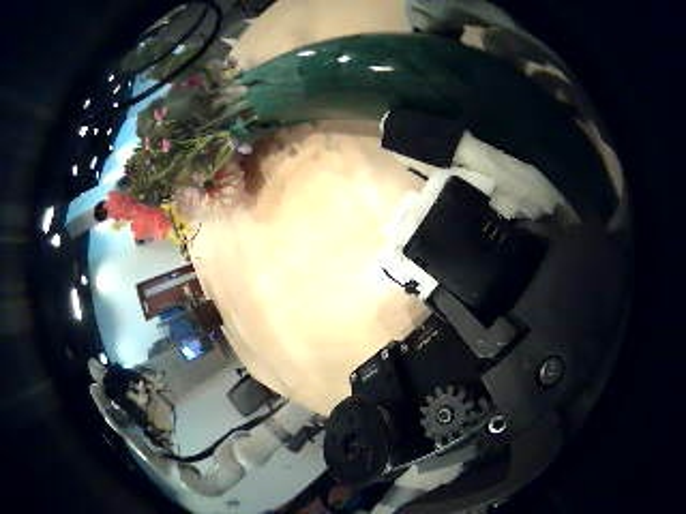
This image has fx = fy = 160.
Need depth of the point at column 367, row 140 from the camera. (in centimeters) The camera sees the point at column 367, row 140 at a depth of 8.1 centimetres.
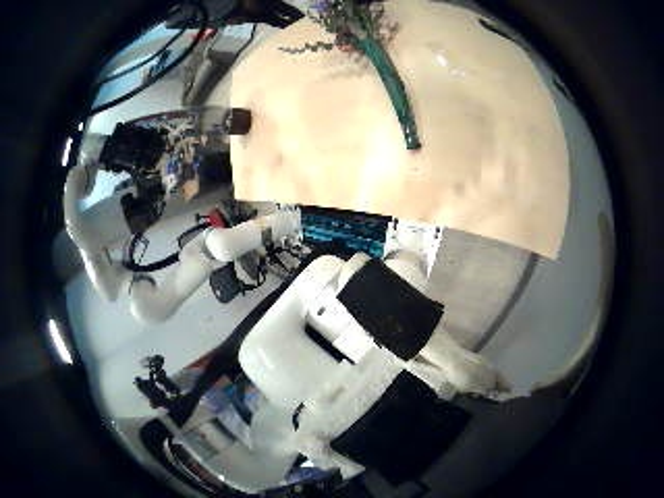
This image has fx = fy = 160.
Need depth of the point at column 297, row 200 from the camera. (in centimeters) The camera sees the point at column 297, row 200 at a depth of 50.7 centimetres.
